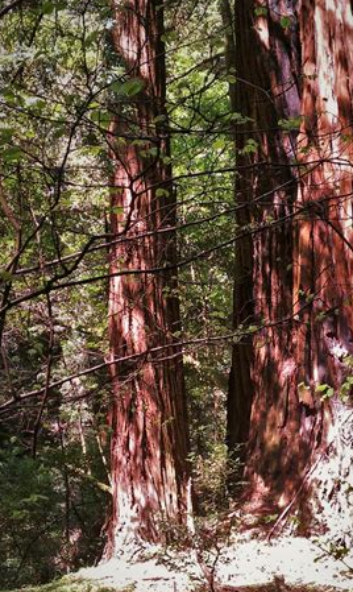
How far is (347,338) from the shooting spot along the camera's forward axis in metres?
6.95

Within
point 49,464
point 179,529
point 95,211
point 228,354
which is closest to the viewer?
point 95,211

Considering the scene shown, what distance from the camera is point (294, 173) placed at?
7853 millimetres

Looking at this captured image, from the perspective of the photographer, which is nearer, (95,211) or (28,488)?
(95,211)

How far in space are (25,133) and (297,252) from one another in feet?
8.72

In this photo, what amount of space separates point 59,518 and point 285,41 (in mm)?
6183

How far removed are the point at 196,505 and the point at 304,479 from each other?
134 centimetres

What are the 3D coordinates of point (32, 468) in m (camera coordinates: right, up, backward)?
(-1.27, -1.52, -7.42)

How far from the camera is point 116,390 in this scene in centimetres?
641

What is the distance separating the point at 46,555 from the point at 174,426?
3.43 metres

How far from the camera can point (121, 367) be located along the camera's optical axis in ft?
23.9

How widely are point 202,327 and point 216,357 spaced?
2.61m

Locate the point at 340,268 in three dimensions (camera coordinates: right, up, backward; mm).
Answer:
(1390, 234, -7092)

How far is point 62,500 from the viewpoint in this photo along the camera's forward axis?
10.4m

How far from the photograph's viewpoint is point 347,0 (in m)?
7.29

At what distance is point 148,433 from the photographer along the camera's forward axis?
25.7 feet

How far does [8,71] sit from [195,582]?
5012mm

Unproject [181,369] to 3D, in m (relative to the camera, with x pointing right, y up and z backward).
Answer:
(0.05, -0.73, -8.24)

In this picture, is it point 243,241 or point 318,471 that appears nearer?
point 318,471

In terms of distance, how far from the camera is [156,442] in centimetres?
780

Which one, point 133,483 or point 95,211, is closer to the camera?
point 95,211

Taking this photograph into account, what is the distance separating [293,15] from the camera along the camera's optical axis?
9.02m

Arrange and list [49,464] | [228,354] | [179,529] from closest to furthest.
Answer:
[179,529] → [49,464] → [228,354]
